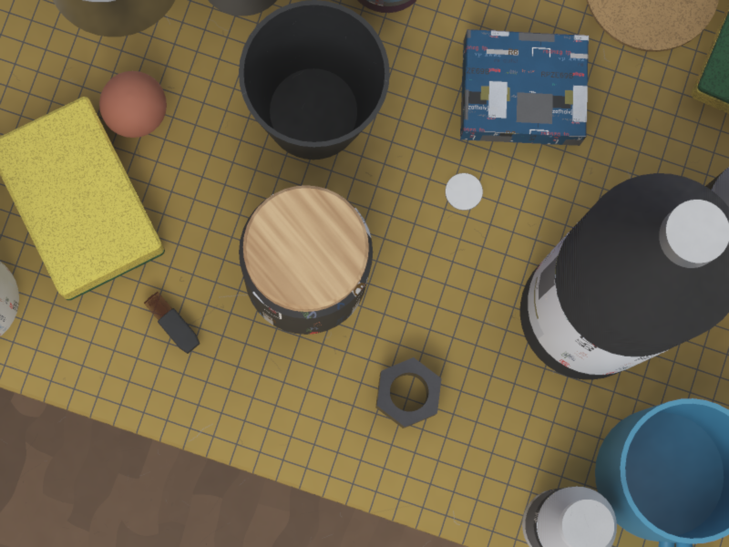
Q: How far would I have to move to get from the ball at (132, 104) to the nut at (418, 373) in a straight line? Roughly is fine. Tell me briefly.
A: 25 centimeters or so.
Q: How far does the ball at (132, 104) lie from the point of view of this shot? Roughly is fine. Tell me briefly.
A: About 105 centimeters from the camera.
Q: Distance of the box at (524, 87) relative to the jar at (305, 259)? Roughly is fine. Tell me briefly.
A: Around 21 centimeters.
